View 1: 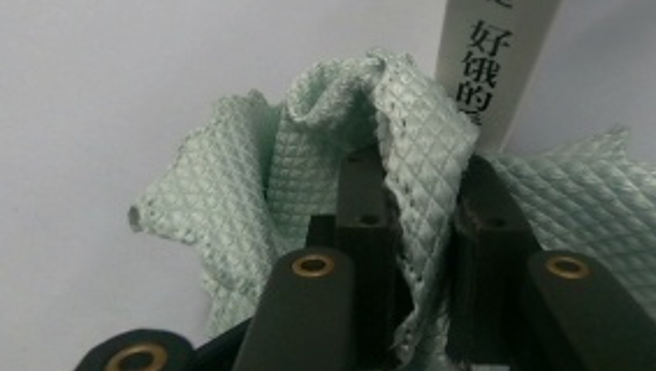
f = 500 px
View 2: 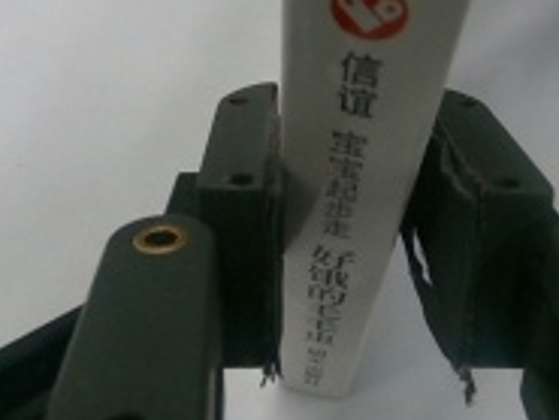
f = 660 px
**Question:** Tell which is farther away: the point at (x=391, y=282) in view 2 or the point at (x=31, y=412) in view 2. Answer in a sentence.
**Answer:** When the point at (x=391, y=282) in view 2 and the point at (x=31, y=412) in view 2 are compared by camera distance, the farther is the point at (x=391, y=282) in view 2.

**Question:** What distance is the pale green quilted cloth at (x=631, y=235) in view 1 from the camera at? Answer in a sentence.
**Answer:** The pale green quilted cloth at (x=631, y=235) in view 1 has a depth from the camera of 96mm.

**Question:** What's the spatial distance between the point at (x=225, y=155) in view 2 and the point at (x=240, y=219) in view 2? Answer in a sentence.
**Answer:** The Euclidean distance from the point at (x=225, y=155) in view 2 to the point at (x=240, y=219) in view 2 measures 11mm.

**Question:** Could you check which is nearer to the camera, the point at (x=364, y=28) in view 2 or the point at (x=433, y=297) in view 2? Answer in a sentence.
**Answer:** Looking at the point at (x=364, y=28) in view 2 and the point at (x=433, y=297) in view 2, the camera sits closer to the point at (x=364, y=28) in view 2.

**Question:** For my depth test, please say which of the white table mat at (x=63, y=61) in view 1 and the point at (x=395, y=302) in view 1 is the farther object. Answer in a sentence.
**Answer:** Of the pair the white table mat at (x=63, y=61) in view 1 and the point at (x=395, y=302) in view 1, the one farther out is the white table mat at (x=63, y=61) in view 1.

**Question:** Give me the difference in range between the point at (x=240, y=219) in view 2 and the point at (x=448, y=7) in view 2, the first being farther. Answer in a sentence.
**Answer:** The distance from the camera to the point at (x=240, y=219) in view 2 exceeds that to the point at (x=448, y=7) in view 2 by 21mm.

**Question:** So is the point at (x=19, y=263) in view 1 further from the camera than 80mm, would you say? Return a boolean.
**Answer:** True

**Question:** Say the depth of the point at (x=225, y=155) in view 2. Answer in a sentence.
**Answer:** The camera depth at the point at (x=225, y=155) in view 2 is 88mm.

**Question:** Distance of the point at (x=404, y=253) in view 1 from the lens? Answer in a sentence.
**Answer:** Measured from the camera, the point at (x=404, y=253) in view 1 is 88mm away.

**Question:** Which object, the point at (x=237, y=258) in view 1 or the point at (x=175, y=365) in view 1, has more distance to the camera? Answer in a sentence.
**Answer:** Of the point at (x=237, y=258) in view 1 and the point at (x=175, y=365) in view 1, the one farther from the camera is the point at (x=237, y=258) in view 1.

